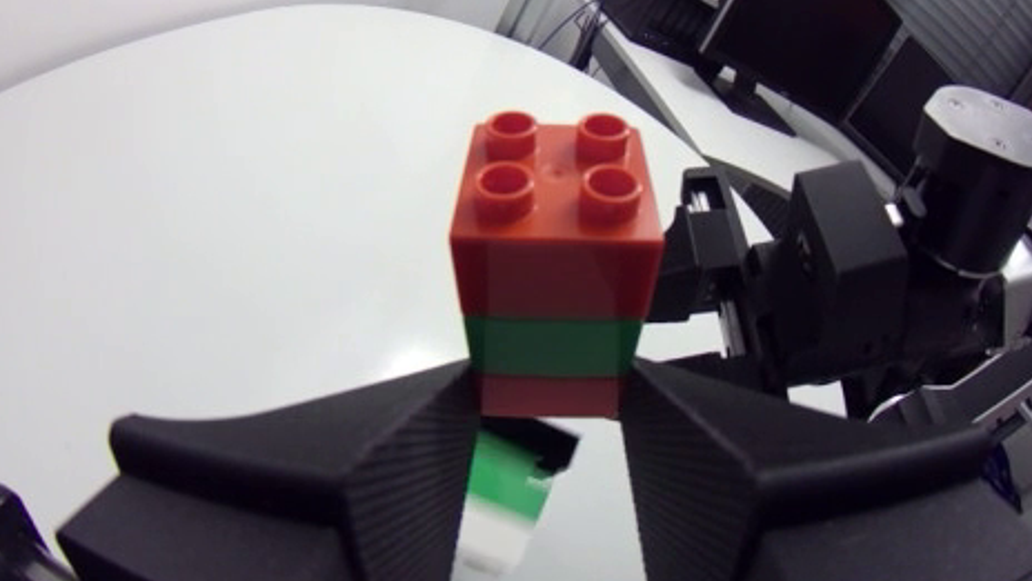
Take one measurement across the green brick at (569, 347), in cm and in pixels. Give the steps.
Actual size ≈ 3.0 cm
Edges: (469, 345), (631, 349)
Size in the image = √((631 − 469)² + (349 − 345)²) = 162 px
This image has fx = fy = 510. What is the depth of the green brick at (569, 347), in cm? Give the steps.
Distance = focal length × actual size ÷ size in the image = 510 × 3.0 ÷ 162 = 9.4 cm
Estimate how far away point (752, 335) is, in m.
0.18
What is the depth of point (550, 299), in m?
0.08
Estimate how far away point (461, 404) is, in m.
0.09
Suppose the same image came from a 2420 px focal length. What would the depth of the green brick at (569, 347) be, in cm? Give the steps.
Distance = focal length × actual size ÷ size in the image = 2420 × 3.0 ÷ 162 = 44.8 cm
